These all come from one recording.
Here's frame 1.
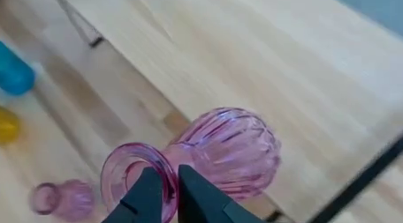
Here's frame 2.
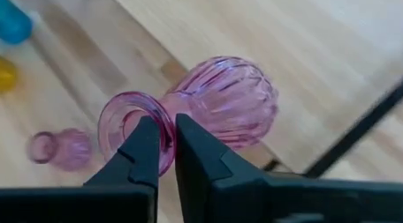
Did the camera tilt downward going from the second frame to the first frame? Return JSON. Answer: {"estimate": "no"}
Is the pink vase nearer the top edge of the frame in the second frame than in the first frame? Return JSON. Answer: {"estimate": "yes"}
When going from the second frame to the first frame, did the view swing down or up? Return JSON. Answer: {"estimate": "up"}
